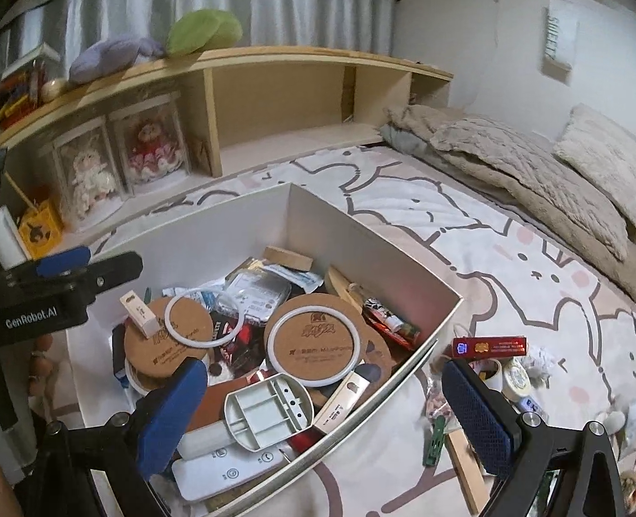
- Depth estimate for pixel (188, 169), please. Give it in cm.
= 58.4
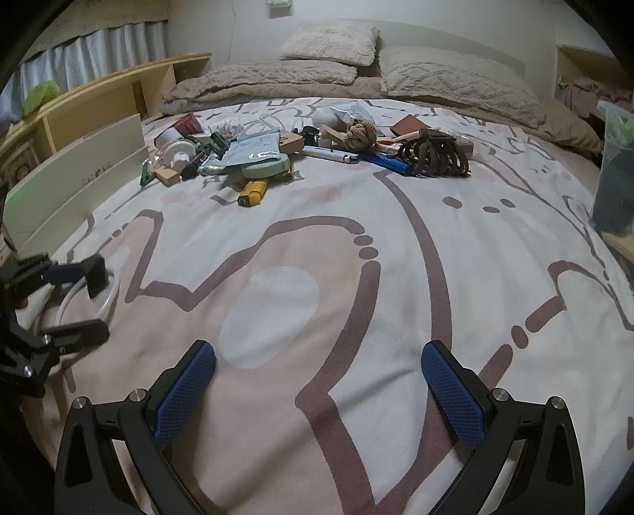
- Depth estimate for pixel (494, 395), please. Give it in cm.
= 6.0
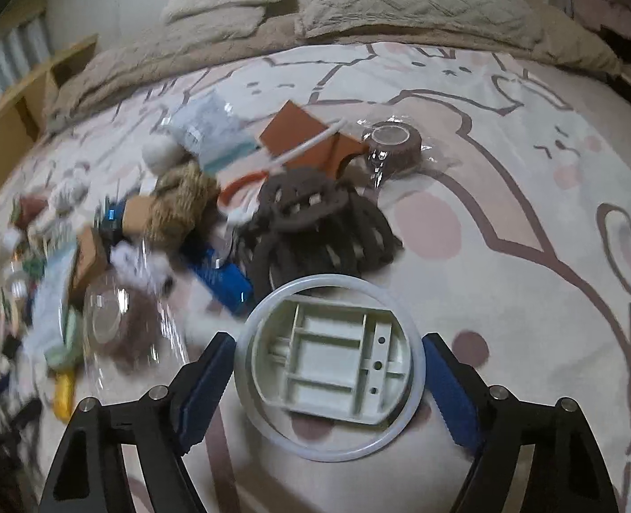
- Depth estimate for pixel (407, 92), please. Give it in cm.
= 27.8
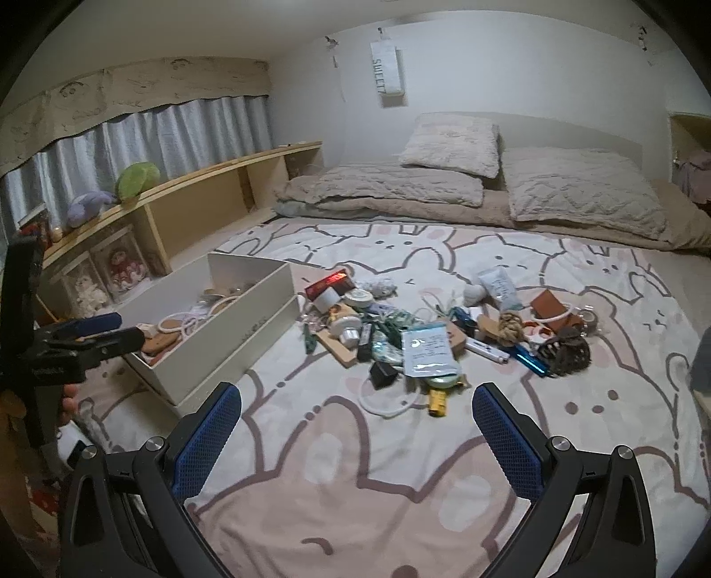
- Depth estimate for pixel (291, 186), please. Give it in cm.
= 110.4
